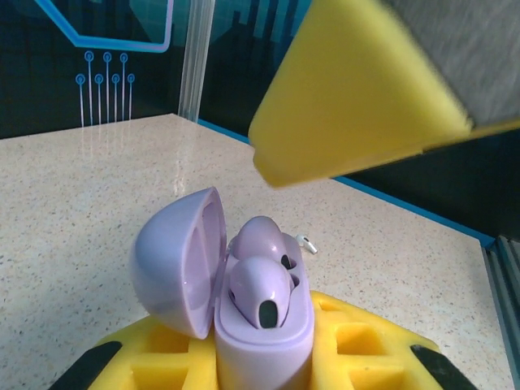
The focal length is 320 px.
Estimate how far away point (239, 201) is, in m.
0.477
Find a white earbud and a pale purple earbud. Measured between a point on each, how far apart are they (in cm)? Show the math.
White earbud: pixel (313, 251), depth ≈ 39.7 cm
Pale purple earbud: pixel (261, 283), depth ≈ 6.0 cm
Gap across the image ≈ 8.6 cm
Depth gap = 39.7 − 6.0 = 33.7 cm
Straight-line distance = √(gap across the image² + depth gap²) = √(8.6² + 33.7²) = 34.8 cm
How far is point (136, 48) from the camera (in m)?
0.626
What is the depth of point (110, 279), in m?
0.292
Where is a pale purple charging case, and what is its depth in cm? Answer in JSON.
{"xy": [183, 263], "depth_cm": 5.6}
